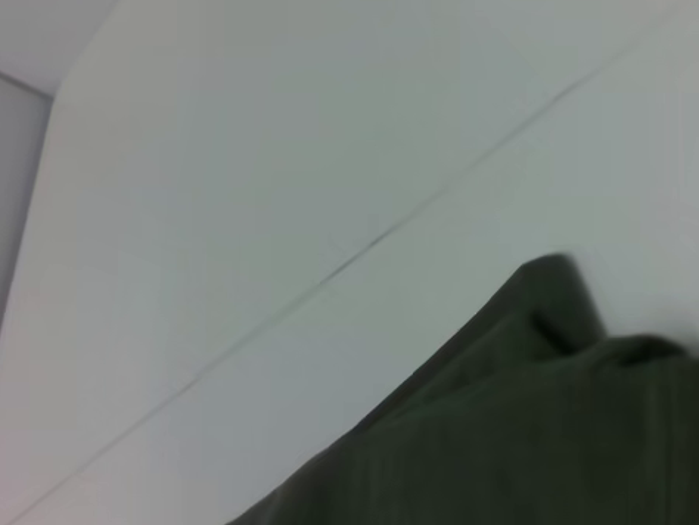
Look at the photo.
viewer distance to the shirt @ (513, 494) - 25 cm
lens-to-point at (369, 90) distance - 48 cm
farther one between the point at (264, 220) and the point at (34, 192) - The point at (34, 192)
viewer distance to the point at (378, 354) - 39 cm
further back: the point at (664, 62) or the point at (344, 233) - The point at (344, 233)
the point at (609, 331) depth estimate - 29 cm
